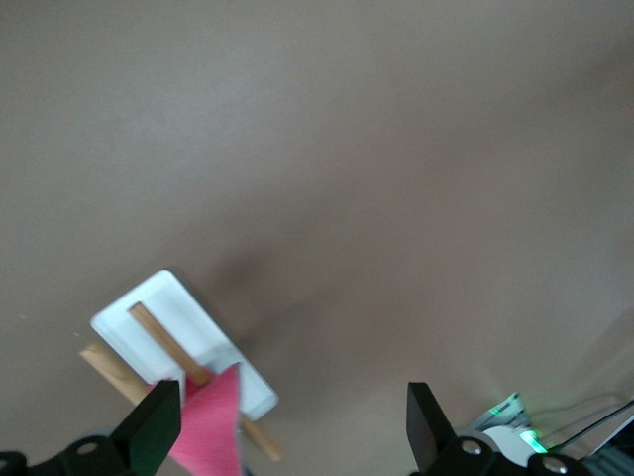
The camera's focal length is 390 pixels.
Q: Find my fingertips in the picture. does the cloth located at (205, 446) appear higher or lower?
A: lower
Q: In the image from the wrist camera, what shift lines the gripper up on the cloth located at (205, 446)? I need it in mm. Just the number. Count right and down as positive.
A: -102, 155
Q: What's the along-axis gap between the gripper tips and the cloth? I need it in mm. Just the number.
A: 195
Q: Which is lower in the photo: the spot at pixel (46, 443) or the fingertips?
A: the spot at pixel (46, 443)
